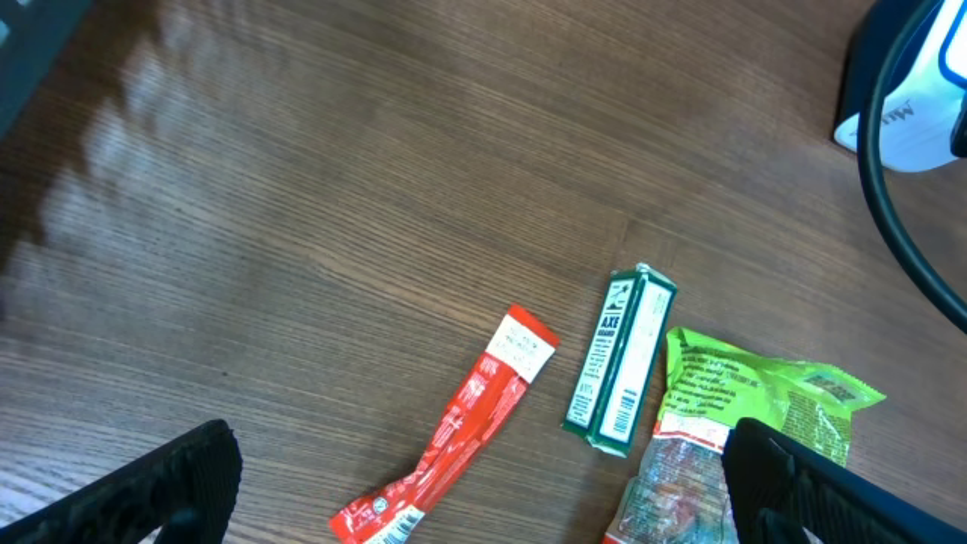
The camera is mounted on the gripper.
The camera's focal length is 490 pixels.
Query: Grasp planning: width of the green box?
[A] 3.5 cm [B] 7.6 cm [C] 16.7 cm
Result: [A] 3.5 cm
Query: Can you estimate how far the green box @ column 602, row 416 is from the red sachet @ column 381, row 516?
[A] 11.9 cm [B] 24.8 cm
Result: [A] 11.9 cm
Query: How long is the green box physically?
[A] 4.5 cm [B] 43.7 cm [C] 20.6 cm [D] 9.7 cm
Result: [D] 9.7 cm
